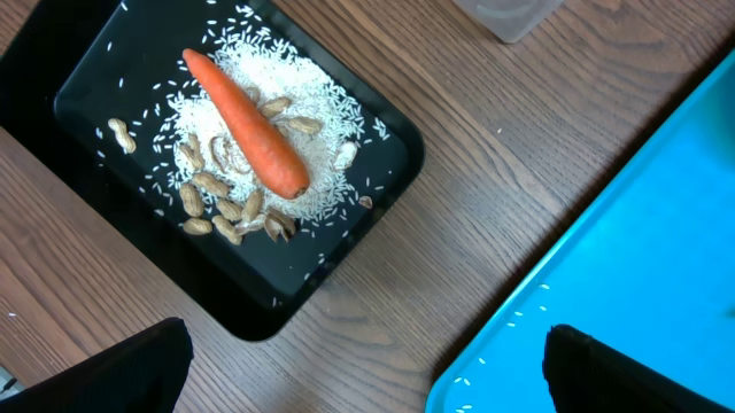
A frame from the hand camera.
To make more packing room between the gripper and the carrot at pixel (279, 168), which direction should the carrot at pixel (279, 168) be pushed, as seen from the camera, right or left?
=> left
Would the black tray at pixel (62, 95) be on the left or right hand side of a person looking over the camera's shoulder?
=> left
